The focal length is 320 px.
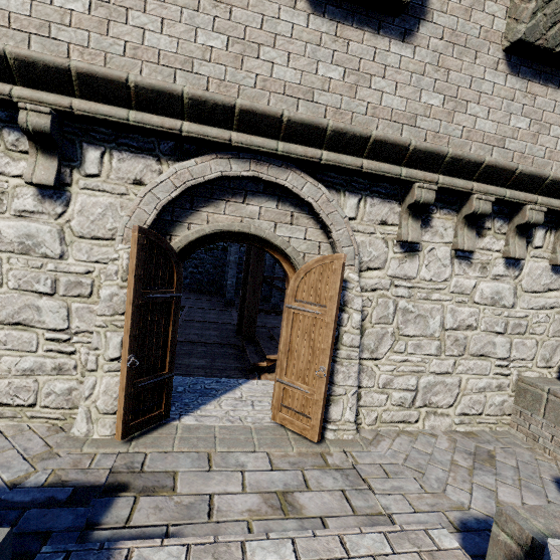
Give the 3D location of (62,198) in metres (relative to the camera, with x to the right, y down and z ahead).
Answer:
(-2.72, -1.01, 4.07)

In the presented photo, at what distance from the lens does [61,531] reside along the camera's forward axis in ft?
8.79

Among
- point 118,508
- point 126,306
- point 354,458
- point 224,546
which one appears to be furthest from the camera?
point 354,458

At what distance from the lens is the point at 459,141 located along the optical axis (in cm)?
472

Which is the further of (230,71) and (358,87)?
(358,87)

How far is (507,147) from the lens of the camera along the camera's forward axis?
489 cm

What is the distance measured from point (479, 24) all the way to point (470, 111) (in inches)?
44.9

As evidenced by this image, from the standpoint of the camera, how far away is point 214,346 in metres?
9.03

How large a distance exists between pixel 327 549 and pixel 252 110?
14.7 ft

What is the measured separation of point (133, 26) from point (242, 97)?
4.53 ft

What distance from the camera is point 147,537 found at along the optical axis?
8.96ft

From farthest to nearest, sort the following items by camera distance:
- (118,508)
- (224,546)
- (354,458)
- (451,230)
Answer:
(451,230) > (354,458) > (118,508) > (224,546)

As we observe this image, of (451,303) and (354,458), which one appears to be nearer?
(354,458)

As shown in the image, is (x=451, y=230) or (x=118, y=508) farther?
(x=451, y=230)

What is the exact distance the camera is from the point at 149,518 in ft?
9.71

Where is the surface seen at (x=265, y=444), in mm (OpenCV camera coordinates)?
(-194, 2285, 4343)

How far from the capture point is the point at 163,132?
13.2 ft

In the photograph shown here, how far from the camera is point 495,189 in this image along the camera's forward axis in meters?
4.99

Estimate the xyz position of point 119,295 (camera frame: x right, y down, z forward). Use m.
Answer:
(-2.02, 0.20, 4.03)

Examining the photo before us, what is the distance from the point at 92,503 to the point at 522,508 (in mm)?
3647

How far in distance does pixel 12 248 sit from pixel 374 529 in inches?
195

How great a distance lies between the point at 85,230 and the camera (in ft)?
13.6

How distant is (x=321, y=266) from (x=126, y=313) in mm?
2571
